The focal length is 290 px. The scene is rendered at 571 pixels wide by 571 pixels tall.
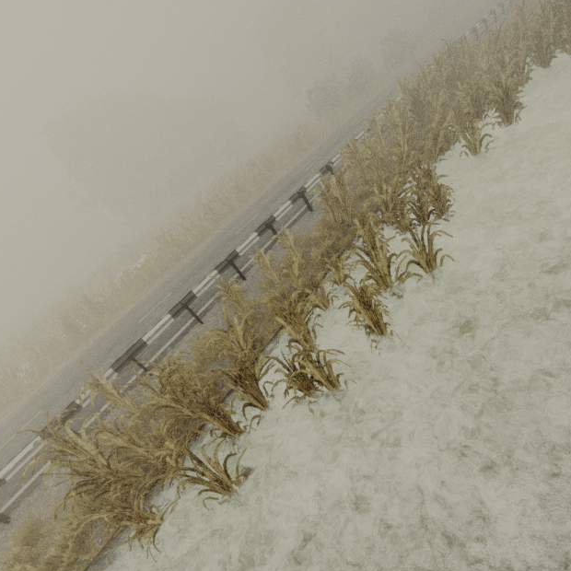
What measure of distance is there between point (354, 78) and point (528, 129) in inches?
1056

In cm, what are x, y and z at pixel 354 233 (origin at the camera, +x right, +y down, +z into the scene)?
(201, -153, 868)

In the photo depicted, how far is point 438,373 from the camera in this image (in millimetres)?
4771

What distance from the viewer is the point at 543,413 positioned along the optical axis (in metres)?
3.67

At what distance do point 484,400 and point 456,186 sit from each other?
7.00 metres

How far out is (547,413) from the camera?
12.0ft

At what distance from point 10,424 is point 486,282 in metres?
15.7

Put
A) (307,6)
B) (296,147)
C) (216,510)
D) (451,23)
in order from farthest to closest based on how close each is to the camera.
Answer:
(307,6) > (451,23) > (296,147) > (216,510)

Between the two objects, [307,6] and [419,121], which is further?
[307,6]

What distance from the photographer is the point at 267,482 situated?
4.90 metres

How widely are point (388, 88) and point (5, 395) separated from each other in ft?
105

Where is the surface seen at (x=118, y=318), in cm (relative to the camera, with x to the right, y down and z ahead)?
(-852, 166, 1491)

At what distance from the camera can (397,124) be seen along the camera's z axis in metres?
11.0

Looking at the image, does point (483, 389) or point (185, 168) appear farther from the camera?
point (185, 168)

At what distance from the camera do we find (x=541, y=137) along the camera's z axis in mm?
8441

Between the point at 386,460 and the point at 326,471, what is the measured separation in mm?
943

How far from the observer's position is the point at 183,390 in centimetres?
551

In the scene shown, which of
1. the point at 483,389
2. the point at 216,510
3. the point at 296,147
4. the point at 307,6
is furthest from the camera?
the point at 307,6

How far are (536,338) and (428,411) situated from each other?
1915 mm

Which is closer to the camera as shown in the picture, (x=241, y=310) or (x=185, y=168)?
(x=241, y=310)

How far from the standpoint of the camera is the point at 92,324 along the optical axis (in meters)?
15.9
